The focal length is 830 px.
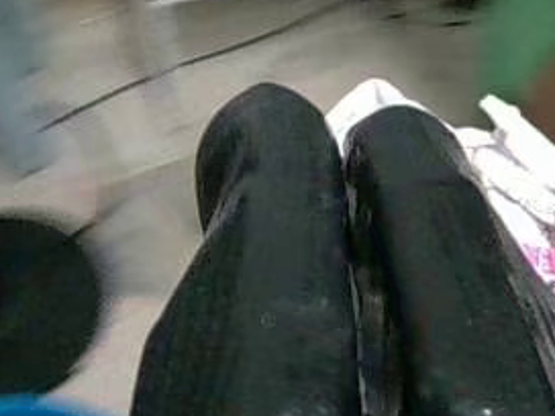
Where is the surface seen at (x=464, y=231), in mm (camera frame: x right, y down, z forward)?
(15, 2, 69)

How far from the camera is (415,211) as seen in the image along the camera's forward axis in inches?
2.80

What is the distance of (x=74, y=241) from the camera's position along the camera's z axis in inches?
41.09

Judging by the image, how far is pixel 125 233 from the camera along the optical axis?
3.514ft

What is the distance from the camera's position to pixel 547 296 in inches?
2.65

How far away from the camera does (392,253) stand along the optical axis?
0.069m

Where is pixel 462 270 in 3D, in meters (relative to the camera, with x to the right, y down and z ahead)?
(0.014, 0.005, 0.065)

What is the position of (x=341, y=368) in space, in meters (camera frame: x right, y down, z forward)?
(0.004, 0.011, 0.060)

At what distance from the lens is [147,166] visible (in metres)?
1.151

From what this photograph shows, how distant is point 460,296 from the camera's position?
0.063 metres

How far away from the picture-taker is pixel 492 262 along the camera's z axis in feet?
0.218

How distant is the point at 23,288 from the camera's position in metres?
1.005
